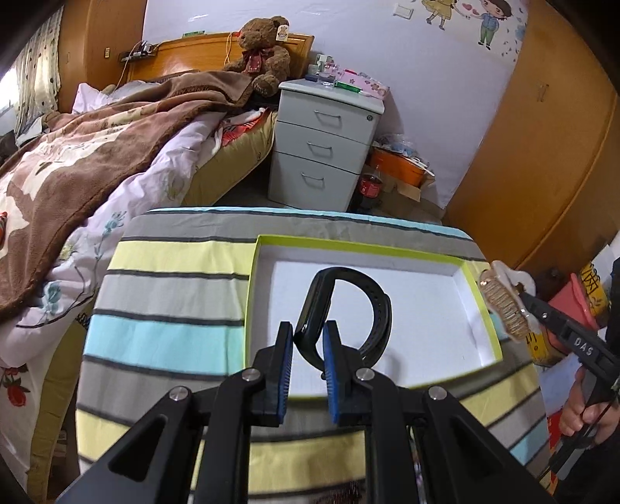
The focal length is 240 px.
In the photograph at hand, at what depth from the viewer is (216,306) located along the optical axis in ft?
0.693

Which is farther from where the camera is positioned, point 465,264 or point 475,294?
point 465,264

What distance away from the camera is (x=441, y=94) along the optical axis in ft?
2.835

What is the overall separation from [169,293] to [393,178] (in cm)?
114.3

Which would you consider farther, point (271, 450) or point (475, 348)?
point (475, 348)

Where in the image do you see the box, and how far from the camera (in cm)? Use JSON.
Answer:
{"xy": [480, 306], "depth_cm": 24.2}

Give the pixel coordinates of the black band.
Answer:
(340, 309)

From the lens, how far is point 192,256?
24.1 cm

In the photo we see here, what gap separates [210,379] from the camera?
0.168m

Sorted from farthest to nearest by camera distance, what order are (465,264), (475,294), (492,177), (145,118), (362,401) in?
1. (492,177)
2. (145,118)
3. (465,264)
4. (475,294)
5. (362,401)

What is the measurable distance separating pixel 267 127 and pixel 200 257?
807 millimetres

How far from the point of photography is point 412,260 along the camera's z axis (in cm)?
27.6

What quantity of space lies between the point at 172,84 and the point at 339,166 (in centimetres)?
86.6

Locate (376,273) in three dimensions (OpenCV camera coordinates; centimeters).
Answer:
(8.3, 0.8, 27.3)

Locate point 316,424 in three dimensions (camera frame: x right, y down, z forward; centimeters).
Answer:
(0.8, 12.7, 16.2)

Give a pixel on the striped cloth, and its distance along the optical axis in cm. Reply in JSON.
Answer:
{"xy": [170, 294], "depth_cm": 20.7}

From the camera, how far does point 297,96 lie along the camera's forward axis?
724 mm

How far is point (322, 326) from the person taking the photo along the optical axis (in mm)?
123

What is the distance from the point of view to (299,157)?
0.923 metres

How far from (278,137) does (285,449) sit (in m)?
0.995
